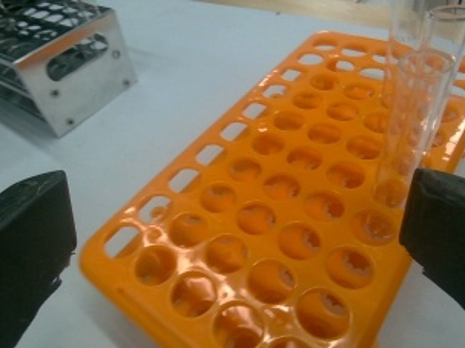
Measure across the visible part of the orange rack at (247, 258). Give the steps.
True span ≈ 13.0 cm
Edge pixels: (207, 128), (383, 317)
Span in the image = √((383 - 207)² + (317 - 128)²) = 258 px
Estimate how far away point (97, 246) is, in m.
0.157
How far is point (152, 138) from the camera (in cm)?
28.1
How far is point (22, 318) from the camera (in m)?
0.068
